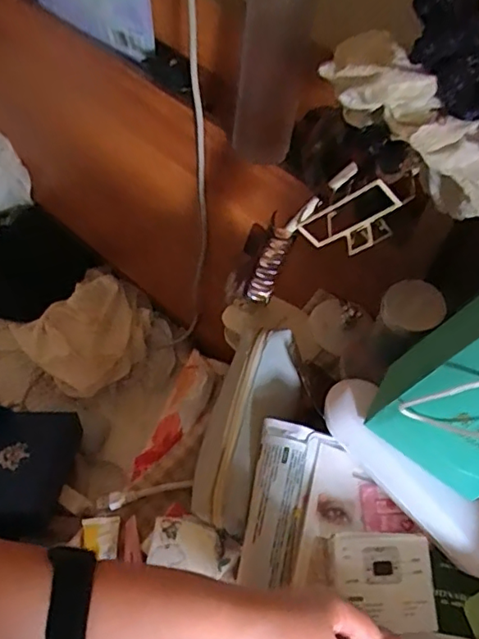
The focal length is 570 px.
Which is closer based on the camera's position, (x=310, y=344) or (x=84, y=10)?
(x=310, y=344)

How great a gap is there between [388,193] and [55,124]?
0.753 meters

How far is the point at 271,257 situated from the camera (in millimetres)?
555

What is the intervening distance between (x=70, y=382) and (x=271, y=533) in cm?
55.9

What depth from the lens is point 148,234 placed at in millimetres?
1018

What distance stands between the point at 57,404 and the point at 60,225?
13.76 inches

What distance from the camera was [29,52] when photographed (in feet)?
3.041

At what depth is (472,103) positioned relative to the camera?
37.2 centimetres

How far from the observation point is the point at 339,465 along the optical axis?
49.1cm

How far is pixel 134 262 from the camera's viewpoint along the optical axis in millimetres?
1085

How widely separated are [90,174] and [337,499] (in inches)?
29.34

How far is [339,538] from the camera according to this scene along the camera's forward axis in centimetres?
44.6

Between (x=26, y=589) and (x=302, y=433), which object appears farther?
(x=302, y=433)

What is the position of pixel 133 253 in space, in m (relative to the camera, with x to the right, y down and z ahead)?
(-0.192, -0.118, 1.075)

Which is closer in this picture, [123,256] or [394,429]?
[394,429]

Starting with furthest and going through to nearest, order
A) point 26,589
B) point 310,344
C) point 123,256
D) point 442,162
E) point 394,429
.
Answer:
1. point 123,256
2. point 310,344
3. point 394,429
4. point 442,162
5. point 26,589

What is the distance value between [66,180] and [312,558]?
847 millimetres

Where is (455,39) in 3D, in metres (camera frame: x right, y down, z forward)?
(0.135, -0.172, 0.365)

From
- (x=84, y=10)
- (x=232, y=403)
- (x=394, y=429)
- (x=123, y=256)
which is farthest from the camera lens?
(x=123, y=256)

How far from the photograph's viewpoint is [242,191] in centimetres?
69.9

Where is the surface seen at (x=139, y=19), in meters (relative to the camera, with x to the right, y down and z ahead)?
(-0.119, -0.362, 0.743)

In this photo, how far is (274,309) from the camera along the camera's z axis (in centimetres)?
63.3

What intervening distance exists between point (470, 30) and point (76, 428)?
71.6 centimetres
